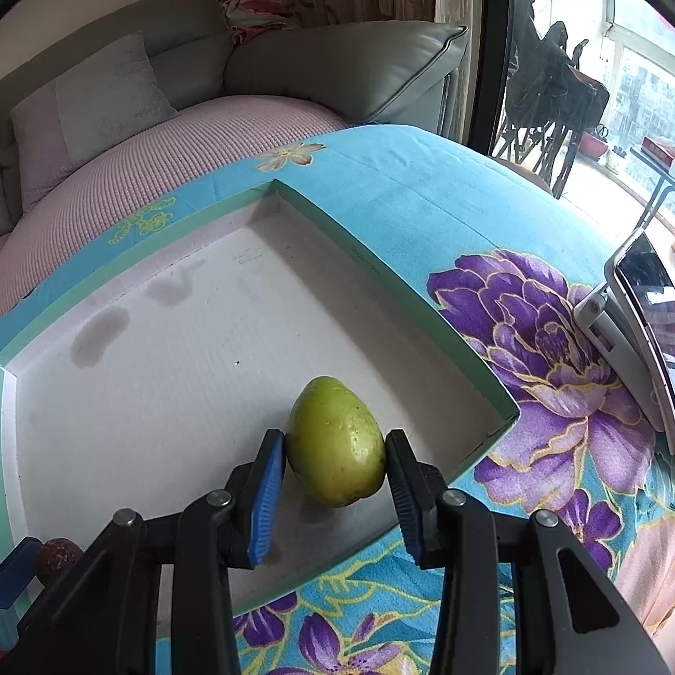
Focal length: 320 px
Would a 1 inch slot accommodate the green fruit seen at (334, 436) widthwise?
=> No.
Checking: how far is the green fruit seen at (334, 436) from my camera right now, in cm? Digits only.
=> 10.8
